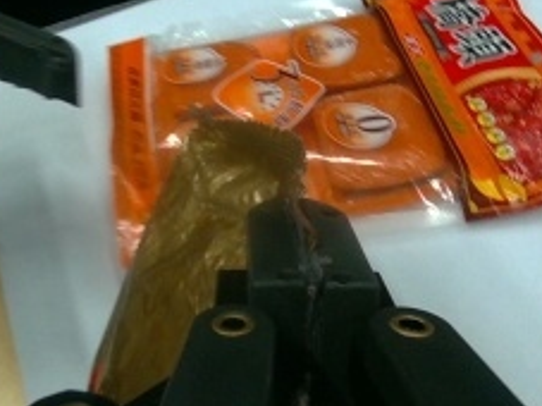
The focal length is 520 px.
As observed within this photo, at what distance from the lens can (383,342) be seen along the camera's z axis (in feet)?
0.228

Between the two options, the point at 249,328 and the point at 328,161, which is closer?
the point at 249,328

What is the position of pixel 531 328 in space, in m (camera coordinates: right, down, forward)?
(0.112, 0.054, 0.229)

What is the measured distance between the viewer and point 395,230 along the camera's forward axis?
0.260m

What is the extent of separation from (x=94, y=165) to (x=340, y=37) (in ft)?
0.539

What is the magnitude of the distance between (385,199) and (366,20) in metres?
0.129

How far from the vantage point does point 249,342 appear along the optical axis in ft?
0.223

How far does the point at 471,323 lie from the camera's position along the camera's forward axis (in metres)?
0.231

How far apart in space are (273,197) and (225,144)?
0.027 metres

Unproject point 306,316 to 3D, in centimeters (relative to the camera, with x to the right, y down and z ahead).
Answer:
(0.5, 1.7, 8.0)

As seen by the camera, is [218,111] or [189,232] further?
[218,111]

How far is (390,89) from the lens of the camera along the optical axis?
11.43 inches

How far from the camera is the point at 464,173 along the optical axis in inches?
10.25

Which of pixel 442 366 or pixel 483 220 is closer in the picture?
pixel 442 366

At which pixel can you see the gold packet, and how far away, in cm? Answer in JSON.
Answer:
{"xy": [206, 213], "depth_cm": 13.9}

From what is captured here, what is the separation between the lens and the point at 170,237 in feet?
0.467

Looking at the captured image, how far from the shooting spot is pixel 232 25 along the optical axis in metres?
0.348

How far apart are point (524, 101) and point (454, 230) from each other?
8.7 centimetres
